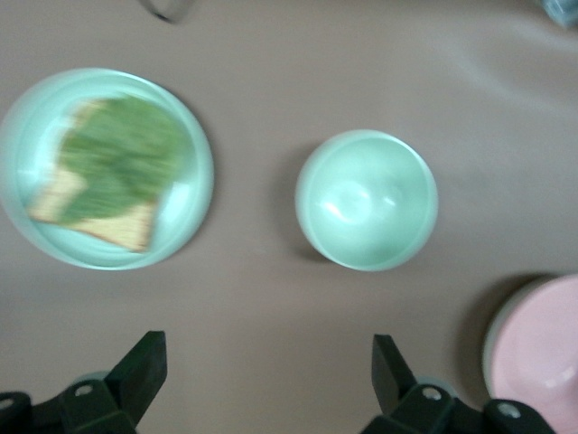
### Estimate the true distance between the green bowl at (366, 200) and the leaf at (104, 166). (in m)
0.276 m

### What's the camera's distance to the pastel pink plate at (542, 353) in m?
0.410 m

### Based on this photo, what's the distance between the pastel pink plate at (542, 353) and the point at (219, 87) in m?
0.483 m

